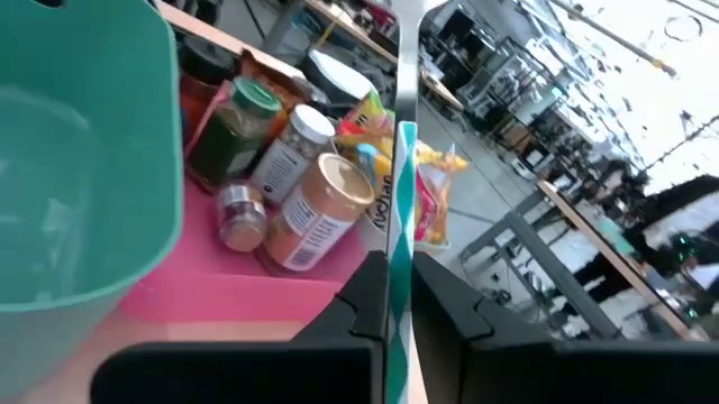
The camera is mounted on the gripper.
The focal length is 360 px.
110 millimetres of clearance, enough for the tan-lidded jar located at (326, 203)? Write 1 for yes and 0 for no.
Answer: 1
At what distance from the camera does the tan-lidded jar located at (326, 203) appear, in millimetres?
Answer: 292 millimetres
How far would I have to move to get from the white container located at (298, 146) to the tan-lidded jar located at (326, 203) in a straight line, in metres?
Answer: 0.093 metres
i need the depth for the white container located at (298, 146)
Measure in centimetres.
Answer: 35.7 centimetres
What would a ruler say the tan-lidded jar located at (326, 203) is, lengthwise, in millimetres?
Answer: 123 millimetres
